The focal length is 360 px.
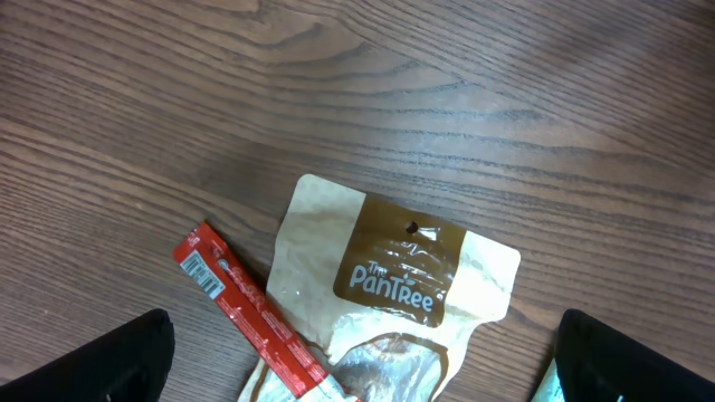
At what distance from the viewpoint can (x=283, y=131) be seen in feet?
0.74

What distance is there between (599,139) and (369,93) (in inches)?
5.95

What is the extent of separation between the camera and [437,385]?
24.2cm

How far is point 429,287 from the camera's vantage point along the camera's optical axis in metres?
0.22

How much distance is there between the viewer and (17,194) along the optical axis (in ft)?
0.76

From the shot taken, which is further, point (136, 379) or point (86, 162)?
point (86, 162)

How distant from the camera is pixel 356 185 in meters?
0.23

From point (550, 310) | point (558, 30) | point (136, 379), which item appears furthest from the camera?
point (550, 310)

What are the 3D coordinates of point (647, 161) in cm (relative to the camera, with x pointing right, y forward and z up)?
(18.9, 23.5, 2.7)

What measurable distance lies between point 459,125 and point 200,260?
18.6 centimetres

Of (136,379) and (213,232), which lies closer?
(136,379)

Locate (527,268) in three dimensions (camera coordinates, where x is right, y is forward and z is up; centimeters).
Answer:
(11.5, 24.5, -4.5)

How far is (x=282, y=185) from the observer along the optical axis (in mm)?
233

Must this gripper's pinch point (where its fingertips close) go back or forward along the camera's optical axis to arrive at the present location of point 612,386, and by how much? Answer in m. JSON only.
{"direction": "back", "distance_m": 0.027}

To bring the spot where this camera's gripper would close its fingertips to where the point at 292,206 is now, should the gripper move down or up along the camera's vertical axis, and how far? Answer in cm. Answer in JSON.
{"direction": "up", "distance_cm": 3.1}

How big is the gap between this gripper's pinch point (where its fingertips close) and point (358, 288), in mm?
125

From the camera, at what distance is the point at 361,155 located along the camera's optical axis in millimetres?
231

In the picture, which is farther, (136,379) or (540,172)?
(540,172)

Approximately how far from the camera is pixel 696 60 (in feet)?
0.74

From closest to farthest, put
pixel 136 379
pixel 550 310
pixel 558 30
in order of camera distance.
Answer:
pixel 136 379 → pixel 558 30 → pixel 550 310

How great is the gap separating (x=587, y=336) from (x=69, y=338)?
1.010 ft

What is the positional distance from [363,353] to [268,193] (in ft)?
0.39

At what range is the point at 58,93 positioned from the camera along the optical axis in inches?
8.68

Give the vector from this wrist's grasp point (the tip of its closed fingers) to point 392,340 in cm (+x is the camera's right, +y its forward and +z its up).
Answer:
(2.2, 12.7, -5.1)

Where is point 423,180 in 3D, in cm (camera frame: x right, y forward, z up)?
(4.2, 23.4, 1.4)

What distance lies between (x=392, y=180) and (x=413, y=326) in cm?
9.1

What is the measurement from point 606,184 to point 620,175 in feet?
0.04
